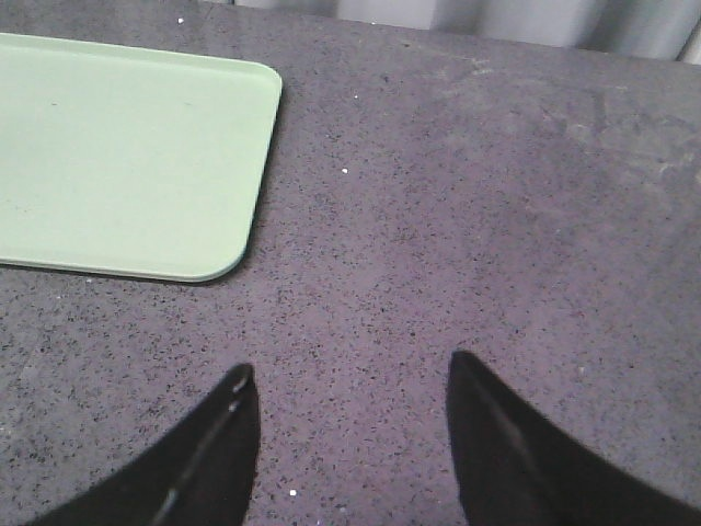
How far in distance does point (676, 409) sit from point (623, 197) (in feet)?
0.652

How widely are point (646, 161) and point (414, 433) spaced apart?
0.365 m

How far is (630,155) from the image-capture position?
517mm

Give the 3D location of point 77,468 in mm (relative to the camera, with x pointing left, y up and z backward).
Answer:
(144, -116, -290)

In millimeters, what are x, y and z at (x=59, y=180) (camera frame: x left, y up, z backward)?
(223, 54, -422)

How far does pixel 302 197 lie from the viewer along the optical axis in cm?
43.9

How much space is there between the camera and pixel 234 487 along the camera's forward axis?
0.089 metres

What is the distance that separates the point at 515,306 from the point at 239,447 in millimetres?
327

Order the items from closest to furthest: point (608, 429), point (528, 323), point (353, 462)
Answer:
1. point (353, 462)
2. point (608, 429)
3. point (528, 323)

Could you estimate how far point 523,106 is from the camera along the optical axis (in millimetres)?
553

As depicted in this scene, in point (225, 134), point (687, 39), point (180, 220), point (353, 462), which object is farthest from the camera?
point (687, 39)

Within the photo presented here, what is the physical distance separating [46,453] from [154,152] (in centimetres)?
24.8

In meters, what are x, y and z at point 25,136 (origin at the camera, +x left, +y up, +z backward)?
(0.266, 0.094, -0.450)

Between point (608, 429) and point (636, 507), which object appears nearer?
point (636, 507)

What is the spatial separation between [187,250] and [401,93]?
0.925ft

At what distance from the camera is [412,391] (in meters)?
0.337

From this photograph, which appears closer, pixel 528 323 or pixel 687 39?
pixel 528 323

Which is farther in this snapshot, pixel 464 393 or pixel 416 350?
pixel 416 350

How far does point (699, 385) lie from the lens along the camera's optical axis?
0.360 meters

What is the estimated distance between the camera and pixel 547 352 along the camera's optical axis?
1.197 feet

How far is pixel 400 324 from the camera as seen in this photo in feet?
1.208

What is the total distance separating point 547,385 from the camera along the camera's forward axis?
349 millimetres

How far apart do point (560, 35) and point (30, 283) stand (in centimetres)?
60.6
